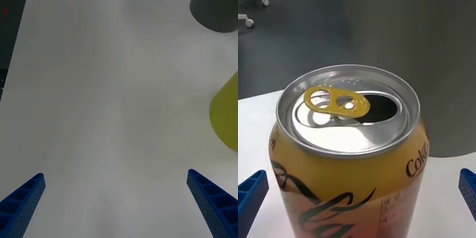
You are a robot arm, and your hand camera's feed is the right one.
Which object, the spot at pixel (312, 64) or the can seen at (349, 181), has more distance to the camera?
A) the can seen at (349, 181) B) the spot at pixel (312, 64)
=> B
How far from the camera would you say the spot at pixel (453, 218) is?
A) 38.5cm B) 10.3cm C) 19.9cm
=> C
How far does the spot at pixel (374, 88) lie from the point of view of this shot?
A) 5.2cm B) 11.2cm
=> B
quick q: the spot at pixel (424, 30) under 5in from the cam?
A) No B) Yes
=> A
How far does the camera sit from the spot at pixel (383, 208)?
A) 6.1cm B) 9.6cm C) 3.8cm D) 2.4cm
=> B
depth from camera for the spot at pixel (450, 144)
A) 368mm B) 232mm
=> B
